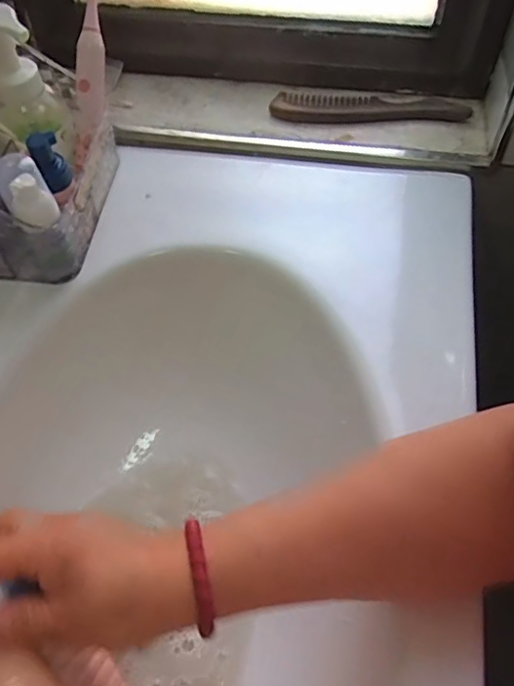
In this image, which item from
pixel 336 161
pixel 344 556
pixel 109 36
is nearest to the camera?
pixel 344 556

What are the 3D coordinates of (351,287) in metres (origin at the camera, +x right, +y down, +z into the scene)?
(0.086, -0.051, 0.506)

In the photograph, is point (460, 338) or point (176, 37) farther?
point (176, 37)

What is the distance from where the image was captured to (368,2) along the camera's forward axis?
3.663 feet

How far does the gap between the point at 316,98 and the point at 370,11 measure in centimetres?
71.9

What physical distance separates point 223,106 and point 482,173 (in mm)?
271

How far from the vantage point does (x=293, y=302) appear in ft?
1.55

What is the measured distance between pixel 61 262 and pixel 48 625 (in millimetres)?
293

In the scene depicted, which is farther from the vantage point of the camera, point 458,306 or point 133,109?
point 133,109

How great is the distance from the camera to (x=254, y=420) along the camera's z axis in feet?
1.65

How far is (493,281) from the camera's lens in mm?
605

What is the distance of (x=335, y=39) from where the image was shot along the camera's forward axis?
56.9cm

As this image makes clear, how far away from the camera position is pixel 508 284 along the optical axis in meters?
0.60

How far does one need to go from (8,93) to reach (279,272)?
264mm

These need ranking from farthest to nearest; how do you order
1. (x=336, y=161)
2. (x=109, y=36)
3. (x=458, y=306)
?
1. (x=109, y=36)
2. (x=336, y=161)
3. (x=458, y=306)

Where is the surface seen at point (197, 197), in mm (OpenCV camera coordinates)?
(-56, -136, 519)

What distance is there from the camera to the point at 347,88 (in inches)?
23.76

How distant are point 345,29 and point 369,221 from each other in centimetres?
20.8

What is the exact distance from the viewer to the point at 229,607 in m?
0.27

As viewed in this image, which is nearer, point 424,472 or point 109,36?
point 424,472

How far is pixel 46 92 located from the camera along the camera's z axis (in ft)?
1.56

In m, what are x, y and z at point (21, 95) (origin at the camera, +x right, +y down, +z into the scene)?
(-0.194, -0.205, 0.456)

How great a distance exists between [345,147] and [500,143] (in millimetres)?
139
